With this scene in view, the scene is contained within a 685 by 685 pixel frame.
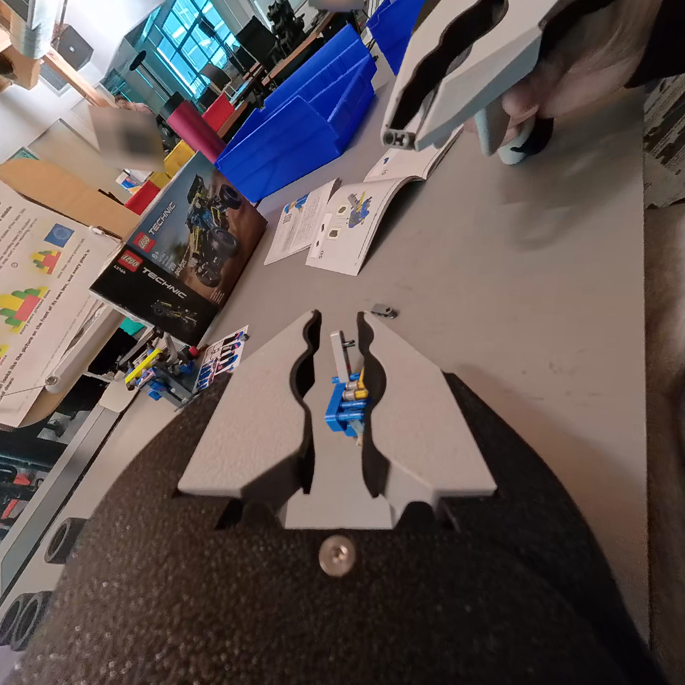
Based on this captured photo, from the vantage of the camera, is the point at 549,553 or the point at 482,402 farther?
the point at 482,402

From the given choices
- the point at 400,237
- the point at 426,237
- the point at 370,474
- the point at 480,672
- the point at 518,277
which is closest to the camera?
the point at 480,672

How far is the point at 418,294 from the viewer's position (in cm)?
23.9

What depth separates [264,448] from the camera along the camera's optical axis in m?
0.07

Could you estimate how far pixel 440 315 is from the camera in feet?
0.71

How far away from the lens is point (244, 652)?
4.0cm

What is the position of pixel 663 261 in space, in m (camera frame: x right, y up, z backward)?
(0.183, 0.046, -0.174)

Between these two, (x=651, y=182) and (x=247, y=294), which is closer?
(x=247, y=294)

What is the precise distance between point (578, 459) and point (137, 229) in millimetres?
476

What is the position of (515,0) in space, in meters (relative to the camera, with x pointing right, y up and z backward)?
(0.080, 0.157, -0.142)

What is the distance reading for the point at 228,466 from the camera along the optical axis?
0.07m

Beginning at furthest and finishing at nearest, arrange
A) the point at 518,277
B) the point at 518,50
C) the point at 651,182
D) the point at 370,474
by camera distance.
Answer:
the point at 651,182 → the point at 518,277 → the point at 518,50 → the point at 370,474

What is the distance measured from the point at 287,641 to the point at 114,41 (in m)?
7.89

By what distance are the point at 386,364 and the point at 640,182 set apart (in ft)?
0.68

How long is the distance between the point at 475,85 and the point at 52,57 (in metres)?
7.42

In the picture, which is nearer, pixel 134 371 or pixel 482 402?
pixel 482 402

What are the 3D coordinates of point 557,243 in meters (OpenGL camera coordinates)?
(0.135, 0.063, -0.192)

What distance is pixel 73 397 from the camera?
1.65 meters

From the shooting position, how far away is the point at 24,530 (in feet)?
1.52

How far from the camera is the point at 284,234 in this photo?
45.9cm

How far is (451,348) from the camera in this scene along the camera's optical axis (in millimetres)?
197

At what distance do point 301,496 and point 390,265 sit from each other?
0.20m

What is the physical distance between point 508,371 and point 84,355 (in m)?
0.50
